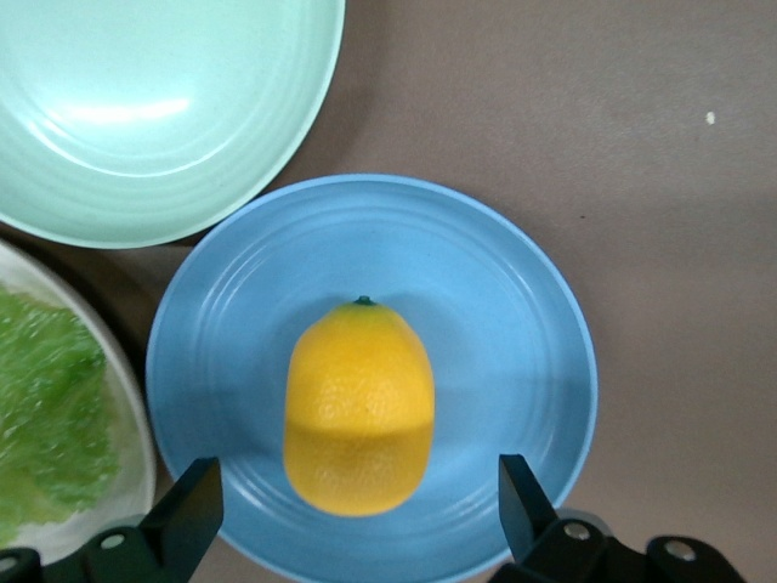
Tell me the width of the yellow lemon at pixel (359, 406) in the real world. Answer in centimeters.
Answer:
5.6 centimetres
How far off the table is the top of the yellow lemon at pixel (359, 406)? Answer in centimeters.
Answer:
6.5 centimetres
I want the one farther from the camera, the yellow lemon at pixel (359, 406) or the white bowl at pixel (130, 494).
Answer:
the white bowl
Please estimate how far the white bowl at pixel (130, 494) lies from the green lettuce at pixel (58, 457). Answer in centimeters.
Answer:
3.9 centimetres
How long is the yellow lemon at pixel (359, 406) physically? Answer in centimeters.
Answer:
8.4 centimetres
